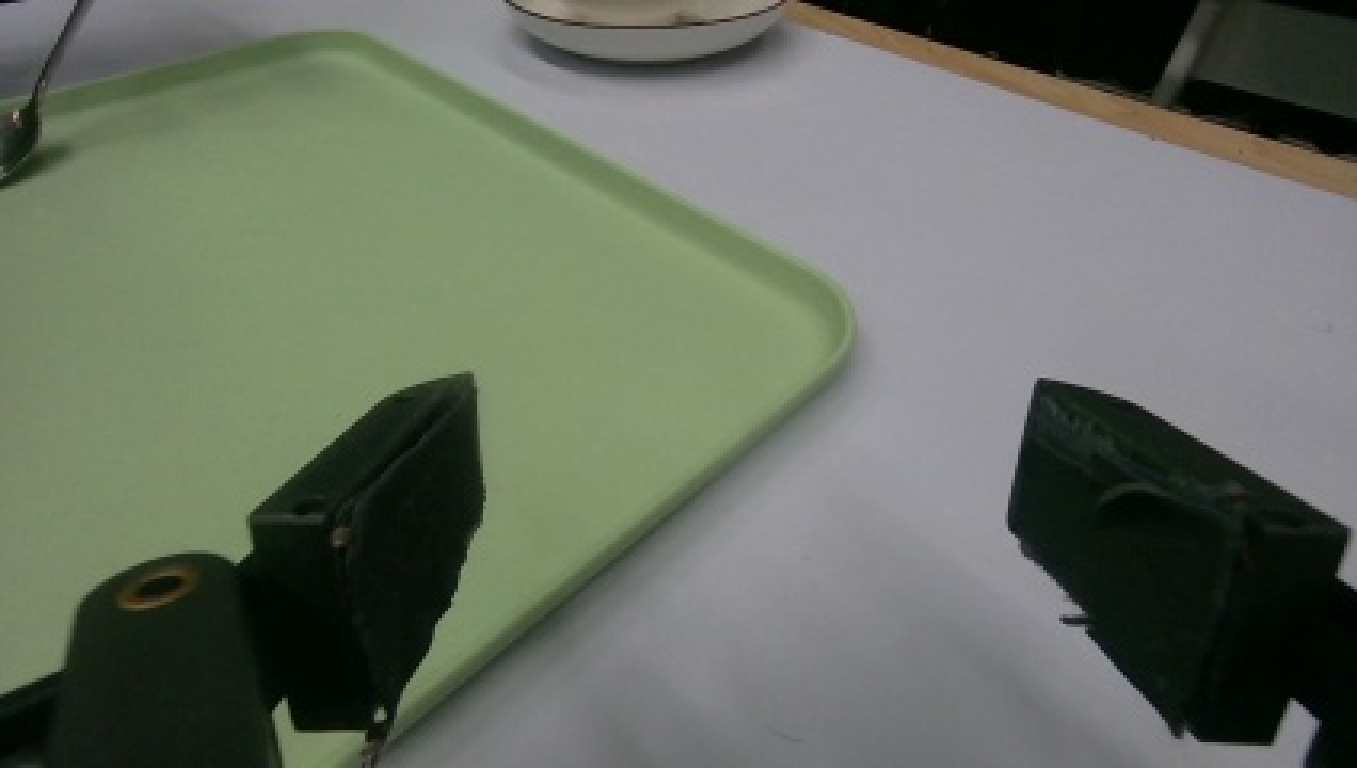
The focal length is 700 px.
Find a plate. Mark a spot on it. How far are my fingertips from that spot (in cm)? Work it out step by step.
Where the fingertips would meet: pixel (731, 437), depth ~ 11.2 cm
Plate: pixel (616, 40), depth ~ 36.6 cm
Forward = object depth - fingertip depth = 36.6 - 11.2 = 25.4 cm
Right of the fingertips ~ -4.0 cm
Down from the fingertips ~ -19.1 cm
Straight-line distance = sqrt(forward**2 + right**2 + down**2) = sqrt(25.4**2 + (-4.0)**2 + (-19.1)**2) = 32.0 cm
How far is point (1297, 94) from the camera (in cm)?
131.4
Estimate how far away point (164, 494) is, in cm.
18.8
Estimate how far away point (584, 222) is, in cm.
28.0
